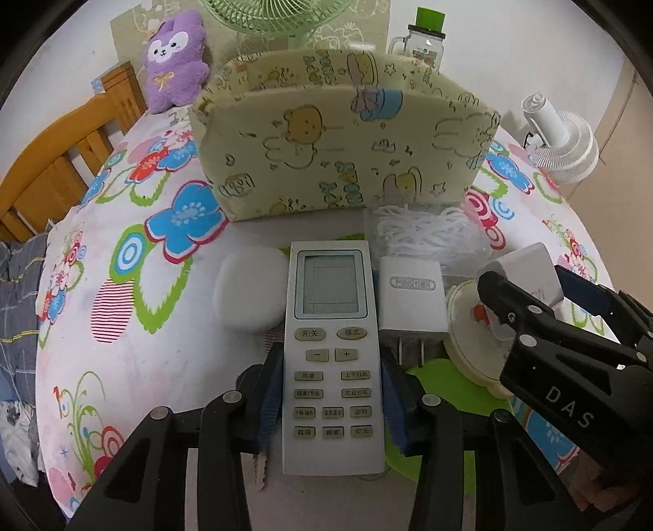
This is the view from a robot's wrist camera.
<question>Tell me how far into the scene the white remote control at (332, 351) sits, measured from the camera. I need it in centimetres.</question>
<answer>~10.7cm</answer>
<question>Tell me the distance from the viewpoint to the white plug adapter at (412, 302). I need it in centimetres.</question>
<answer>~12.7cm</answer>
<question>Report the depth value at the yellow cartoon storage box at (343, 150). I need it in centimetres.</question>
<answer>~13.0cm</answer>
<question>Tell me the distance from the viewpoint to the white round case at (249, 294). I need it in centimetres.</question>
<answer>~13.6cm</answer>
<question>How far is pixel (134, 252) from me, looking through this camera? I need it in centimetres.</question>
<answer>~16.6cm</answer>
